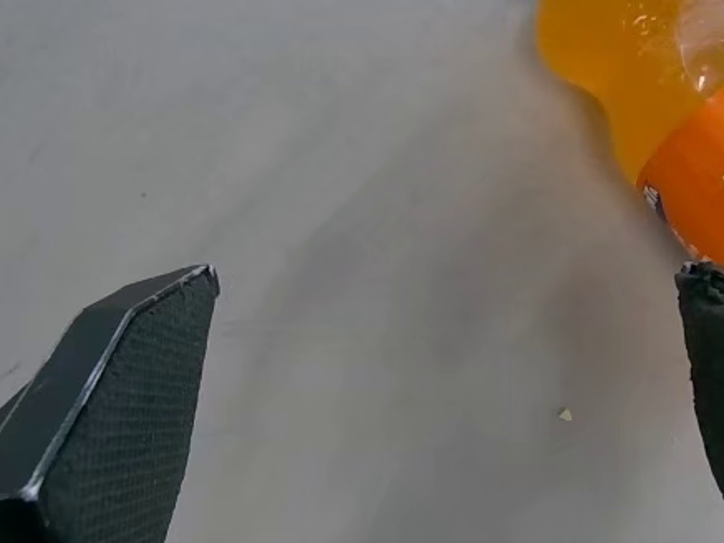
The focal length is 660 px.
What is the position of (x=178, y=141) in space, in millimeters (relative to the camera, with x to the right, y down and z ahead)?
(-52, -37, 186)

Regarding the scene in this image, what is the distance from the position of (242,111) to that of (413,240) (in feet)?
0.211

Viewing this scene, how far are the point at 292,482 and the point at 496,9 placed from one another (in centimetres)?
15.7

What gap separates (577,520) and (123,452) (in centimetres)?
10.3

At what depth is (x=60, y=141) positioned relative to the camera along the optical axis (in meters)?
0.187

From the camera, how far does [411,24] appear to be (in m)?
0.204

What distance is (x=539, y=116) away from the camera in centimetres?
19.0

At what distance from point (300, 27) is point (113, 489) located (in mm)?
167

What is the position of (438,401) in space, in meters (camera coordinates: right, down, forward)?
(0.018, 0.030, 0.154)

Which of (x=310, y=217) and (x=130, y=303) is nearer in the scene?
(x=130, y=303)

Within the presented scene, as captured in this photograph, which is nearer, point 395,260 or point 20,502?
point 20,502

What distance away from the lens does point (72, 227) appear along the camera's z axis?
17.6 centimetres

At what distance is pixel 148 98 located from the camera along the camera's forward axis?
7.57 inches

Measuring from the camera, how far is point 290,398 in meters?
0.155

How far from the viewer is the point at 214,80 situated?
0.195 metres

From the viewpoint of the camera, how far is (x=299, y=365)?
0.158m

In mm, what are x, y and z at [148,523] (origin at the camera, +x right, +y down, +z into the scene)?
(-24, 29, 77)

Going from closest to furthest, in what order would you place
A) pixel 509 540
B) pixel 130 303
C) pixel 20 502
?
pixel 20 502
pixel 130 303
pixel 509 540

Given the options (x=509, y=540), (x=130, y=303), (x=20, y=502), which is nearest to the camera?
(x=20, y=502)

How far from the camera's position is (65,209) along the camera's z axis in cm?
17.8

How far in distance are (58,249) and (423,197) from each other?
9.8 cm

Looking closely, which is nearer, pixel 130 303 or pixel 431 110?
pixel 130 303

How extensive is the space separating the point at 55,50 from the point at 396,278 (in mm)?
129
